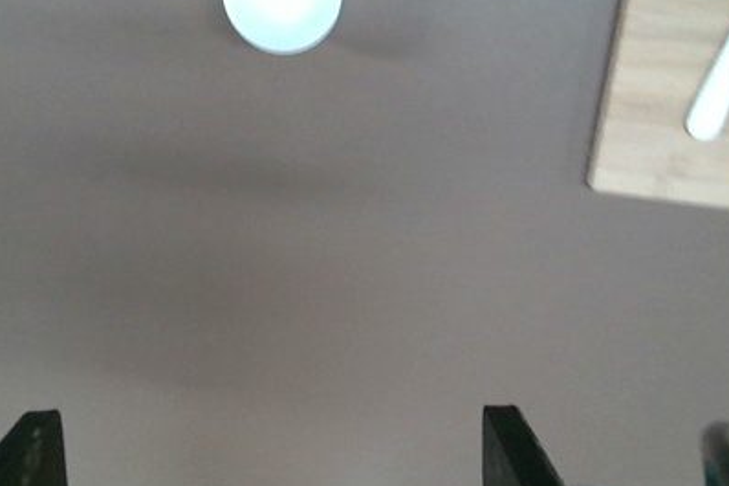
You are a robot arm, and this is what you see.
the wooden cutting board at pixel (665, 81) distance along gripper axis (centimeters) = 34
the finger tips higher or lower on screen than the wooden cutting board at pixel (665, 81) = lower
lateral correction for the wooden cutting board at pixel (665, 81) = right
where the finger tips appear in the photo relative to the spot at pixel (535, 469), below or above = above
